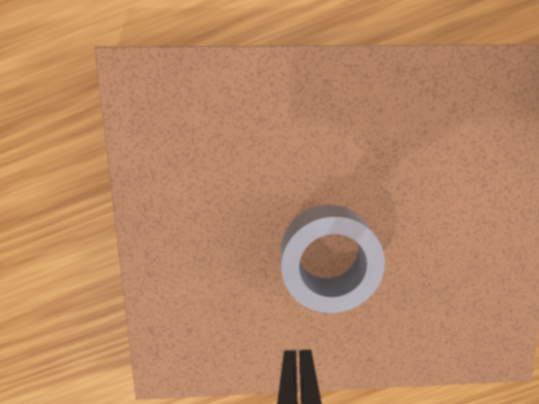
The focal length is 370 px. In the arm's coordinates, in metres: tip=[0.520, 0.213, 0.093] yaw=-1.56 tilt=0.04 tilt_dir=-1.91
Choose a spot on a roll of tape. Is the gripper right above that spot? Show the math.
Roll of tape: pixel (340, 285)
Spot straight below the gripper: (291, 282)
Gap right in the picture ≈ 0.024 m
Gap up in the picture ≈ 0.003 m
Picture right, in the arm's axes = (cos(yaw), sin(yaw)) = (cos(-1.56), sin(-1.56)) = (0.011, -1.000)
Picture up, in the arm's axes = (-sin(yaw), cos(yaw)) = (1.000, 0.011)
Move = gap right × picture right + gap up × picture up = 0.024 × (0.011, -1.000) + 0.003 × (1.000, 0.011) = (0.003, -0.024) m
Goal = tip + move = (0.520, 0.213) + (0.003, -0.024) = (0.523, 0.189) m
Length of the move = √(0.003² + (-0.024)²) = 0.024 m
Lined up (within 0.02 m)? 0.024 ≥ 0.02, so no
